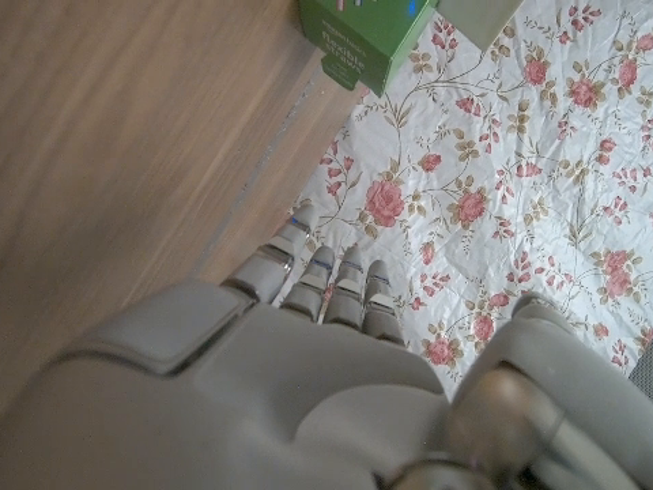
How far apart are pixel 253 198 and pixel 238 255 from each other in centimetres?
10.8

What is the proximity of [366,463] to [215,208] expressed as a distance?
0.271 metres

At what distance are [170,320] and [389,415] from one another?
4.9 cm

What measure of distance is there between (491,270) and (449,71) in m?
0.377

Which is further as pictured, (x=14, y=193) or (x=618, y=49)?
(x=618, y=49)

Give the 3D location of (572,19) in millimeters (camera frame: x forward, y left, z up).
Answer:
(558, -498, 423)

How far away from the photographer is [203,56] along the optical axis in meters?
0.174

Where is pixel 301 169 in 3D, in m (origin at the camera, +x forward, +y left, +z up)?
(0.487, 0.035, 0.108)

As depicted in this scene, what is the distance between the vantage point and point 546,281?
0.577 meters

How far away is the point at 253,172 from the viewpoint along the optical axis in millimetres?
324

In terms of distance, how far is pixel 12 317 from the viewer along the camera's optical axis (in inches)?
6.60

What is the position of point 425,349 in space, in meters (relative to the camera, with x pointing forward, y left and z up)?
(0.593, -0.205, -0.198)

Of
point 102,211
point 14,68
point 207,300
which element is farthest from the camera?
point 102,211

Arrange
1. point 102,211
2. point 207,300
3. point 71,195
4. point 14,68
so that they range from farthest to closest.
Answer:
point 102,211
point 71,195
point 14,68
point 207,300

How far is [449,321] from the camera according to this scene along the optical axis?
592 mm

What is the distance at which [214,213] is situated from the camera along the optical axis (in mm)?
297

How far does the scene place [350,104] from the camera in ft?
1.746

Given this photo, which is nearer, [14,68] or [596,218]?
[14,68]

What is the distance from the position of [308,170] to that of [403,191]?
19.1 centimetres

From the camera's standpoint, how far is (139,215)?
205 mm

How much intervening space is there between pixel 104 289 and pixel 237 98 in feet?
0.475

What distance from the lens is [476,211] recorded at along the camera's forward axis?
1.907 ft

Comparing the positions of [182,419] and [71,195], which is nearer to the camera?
[182,419]
